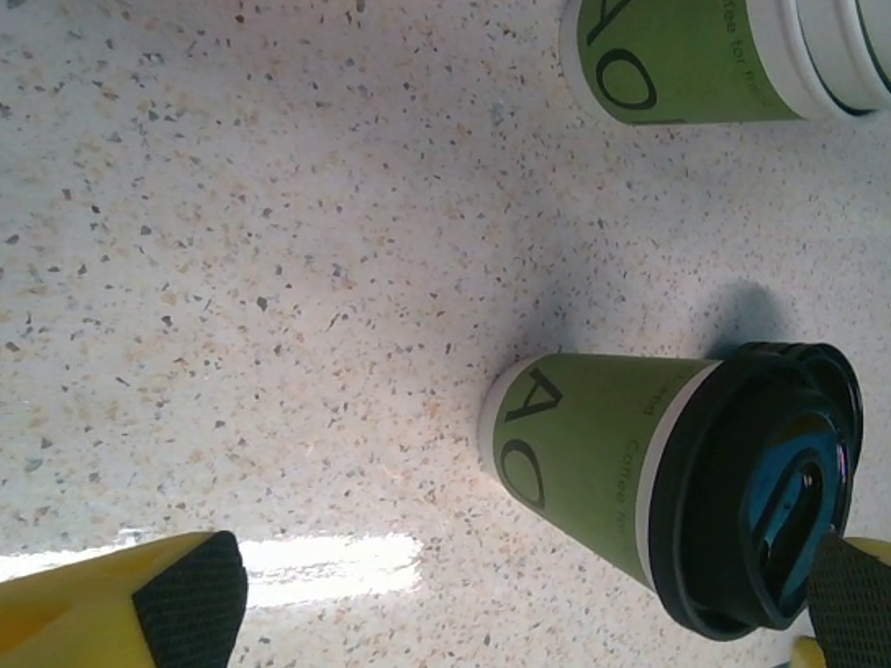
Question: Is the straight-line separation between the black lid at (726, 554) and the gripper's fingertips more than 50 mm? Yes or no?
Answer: Yes

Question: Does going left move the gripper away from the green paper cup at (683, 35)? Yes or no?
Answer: Yes

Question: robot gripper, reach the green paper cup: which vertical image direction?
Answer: Up

